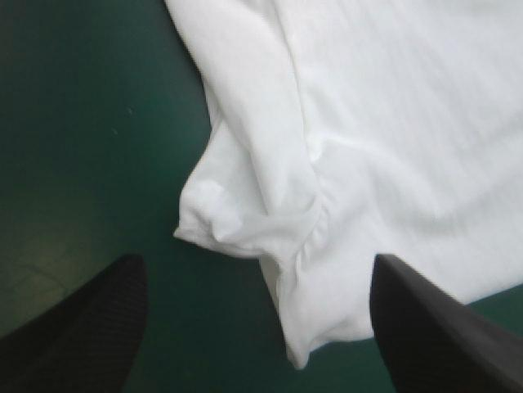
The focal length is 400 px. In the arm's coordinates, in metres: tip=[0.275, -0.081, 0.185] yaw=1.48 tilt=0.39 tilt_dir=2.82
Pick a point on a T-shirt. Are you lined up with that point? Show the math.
T-shirt: pixel (261, 205)
Spot straight below the gripper: (244, 237)
Gap right in the image ≈ 0.010 m
Gap up in the image ≈ 0.017 m
Image right, in the arm's axes = (cos(yaw), sin(yaw)) = (cos(1.48), sin(1.48)) = (0.091, 0.996)
Image up, in the arm's axes = (-sin(yaw), cos(yaw)) = (-0.996, 0.091)
Move = gap right × image right + gap up × image up = 0.010 × (0.091, 0.996) + 0.017 × (-0.996, 0.091) = (-0.016, 0.012) m
Target = tip + move = (0.275, -0.081) + (-0.016, 0.012) = (0.259, -0.069) m
Distance to move = √((-0.016)² + 0.012²) = 0.02000 m
Lined up (within 0.02 m)? 0.02000 ≥ 0.02, so no
